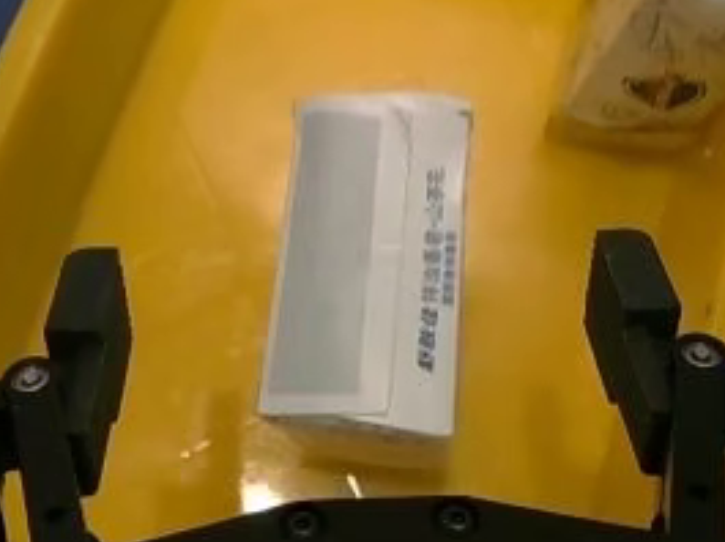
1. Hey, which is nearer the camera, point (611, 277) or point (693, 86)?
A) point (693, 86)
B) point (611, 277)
B) point (611, 277)
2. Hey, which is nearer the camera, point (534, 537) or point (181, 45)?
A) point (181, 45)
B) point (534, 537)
B) point (534, 537)
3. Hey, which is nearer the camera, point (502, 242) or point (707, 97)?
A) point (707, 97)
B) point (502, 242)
A) point (707, 97)
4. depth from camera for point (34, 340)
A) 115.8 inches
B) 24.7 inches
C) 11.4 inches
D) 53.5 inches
C) 11.4 inches
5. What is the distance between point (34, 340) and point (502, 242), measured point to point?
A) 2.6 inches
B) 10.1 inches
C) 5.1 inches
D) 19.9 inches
C) 5.1 inches
